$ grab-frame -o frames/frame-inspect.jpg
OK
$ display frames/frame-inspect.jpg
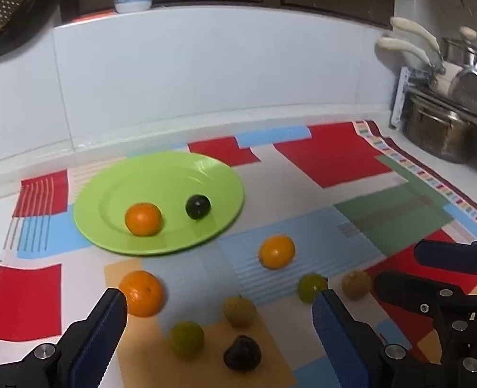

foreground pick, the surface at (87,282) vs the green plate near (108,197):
surface at (87,282)
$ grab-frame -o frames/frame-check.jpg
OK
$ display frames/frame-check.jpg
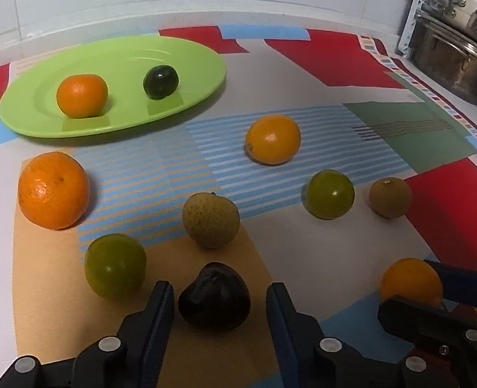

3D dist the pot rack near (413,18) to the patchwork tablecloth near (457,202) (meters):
0.50
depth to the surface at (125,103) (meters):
0.22
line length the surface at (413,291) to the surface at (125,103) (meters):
0.24
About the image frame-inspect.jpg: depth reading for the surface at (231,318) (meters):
0.22
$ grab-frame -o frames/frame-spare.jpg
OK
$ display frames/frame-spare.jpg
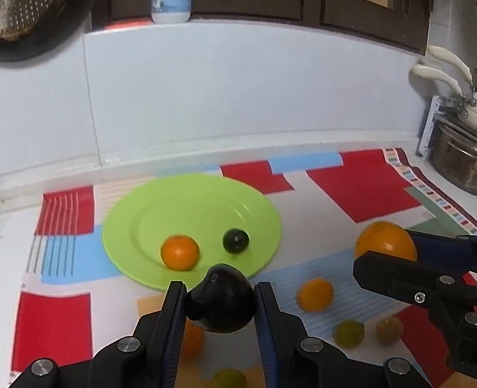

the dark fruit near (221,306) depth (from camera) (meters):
0.10
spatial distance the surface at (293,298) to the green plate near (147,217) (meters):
0.21
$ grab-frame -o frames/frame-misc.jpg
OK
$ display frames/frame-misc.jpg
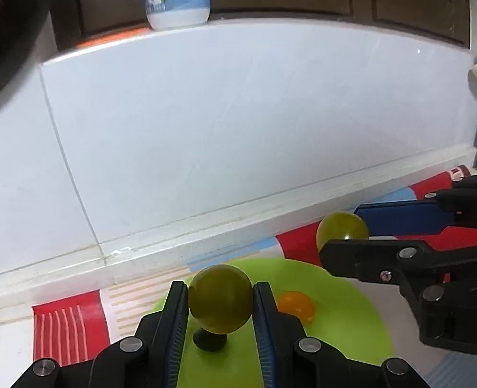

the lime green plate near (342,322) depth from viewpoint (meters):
0.23
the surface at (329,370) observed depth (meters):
0.06
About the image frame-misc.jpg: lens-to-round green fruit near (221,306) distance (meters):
0.10
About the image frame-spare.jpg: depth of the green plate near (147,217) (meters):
0.37
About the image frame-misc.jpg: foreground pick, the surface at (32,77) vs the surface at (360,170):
surface at (32,77)
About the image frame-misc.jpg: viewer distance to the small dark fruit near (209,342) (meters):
0.22
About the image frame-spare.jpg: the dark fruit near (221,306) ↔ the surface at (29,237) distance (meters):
0.37
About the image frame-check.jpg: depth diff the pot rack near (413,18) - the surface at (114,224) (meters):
0.32
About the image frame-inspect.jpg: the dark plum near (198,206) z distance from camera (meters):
0.33
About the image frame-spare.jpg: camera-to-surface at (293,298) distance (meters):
0.29
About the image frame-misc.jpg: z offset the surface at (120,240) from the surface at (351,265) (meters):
0.16
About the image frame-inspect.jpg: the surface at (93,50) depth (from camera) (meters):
0.36
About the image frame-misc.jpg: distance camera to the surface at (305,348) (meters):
0.07
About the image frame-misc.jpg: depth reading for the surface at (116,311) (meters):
0.26
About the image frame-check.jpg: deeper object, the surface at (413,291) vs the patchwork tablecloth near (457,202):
patchwork tablecloth near (457,202)
